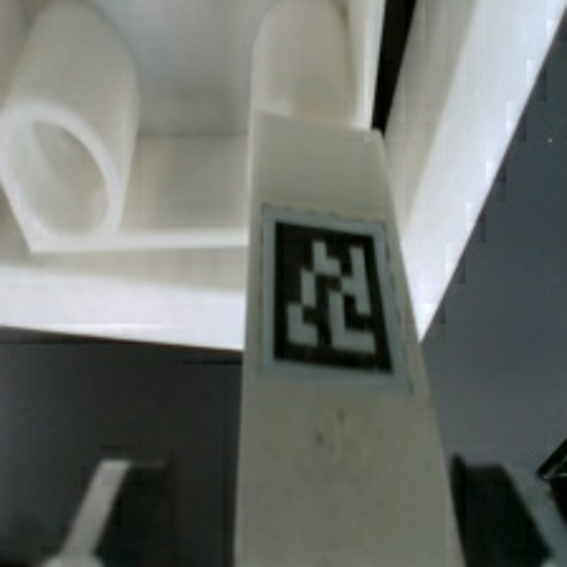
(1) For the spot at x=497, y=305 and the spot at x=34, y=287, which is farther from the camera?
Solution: spot at x=497, y=305
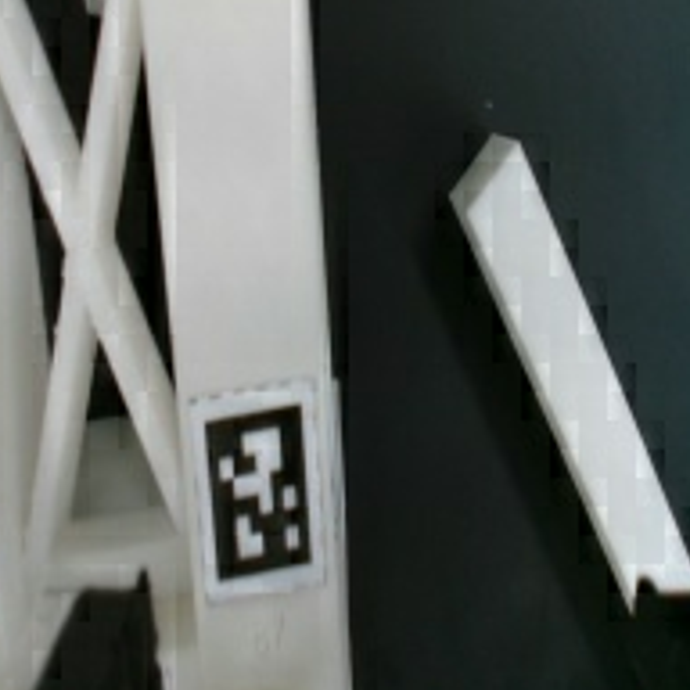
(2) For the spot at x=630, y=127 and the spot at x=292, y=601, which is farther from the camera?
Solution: spot at x=630, y=127
